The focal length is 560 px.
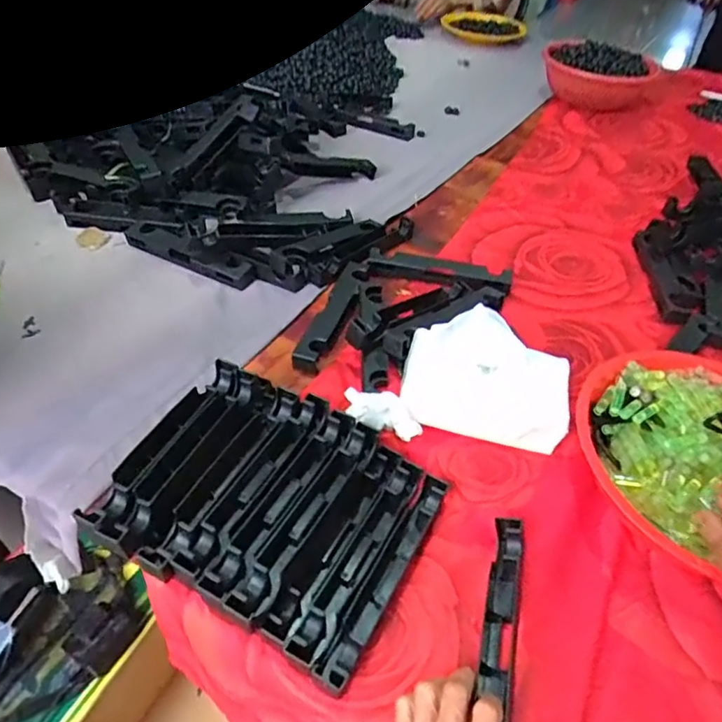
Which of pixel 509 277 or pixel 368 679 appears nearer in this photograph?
pixel 368 679

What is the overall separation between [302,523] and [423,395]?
0.607 feet

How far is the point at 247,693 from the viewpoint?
1.426 feet

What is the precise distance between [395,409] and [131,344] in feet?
1.047

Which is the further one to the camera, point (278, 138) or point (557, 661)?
point (278, 138)

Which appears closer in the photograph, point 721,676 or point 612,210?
point 721,676

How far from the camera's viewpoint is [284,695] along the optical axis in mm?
420

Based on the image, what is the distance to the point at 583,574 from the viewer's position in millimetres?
488

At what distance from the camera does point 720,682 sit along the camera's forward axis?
43.6 centimetres

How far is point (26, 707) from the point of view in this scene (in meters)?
0.750

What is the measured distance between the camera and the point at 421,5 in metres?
1.683

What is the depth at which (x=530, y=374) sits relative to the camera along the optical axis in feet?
1.818

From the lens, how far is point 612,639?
0.456m

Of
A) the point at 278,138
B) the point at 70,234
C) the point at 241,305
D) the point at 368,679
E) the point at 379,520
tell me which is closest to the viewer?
the point at 368,679

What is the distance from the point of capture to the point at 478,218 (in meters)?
0.897

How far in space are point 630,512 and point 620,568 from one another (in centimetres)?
7.7

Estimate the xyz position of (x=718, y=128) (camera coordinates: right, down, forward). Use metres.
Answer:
(0.804, -0.523, 1.257)

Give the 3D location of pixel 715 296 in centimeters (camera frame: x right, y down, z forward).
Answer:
(49.4, -8.9, 77.8)

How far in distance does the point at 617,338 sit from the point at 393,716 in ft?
1.729

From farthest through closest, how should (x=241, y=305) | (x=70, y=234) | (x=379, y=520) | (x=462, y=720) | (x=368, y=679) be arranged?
(x=70, y=234), (x=241, y=305), (x=379, y=520), (x=368, y=679), (x=462, y=720)

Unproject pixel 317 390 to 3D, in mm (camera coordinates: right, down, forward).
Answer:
(-48, 33, 622)

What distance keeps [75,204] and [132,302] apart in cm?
23.4

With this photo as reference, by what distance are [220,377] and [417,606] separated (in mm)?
280
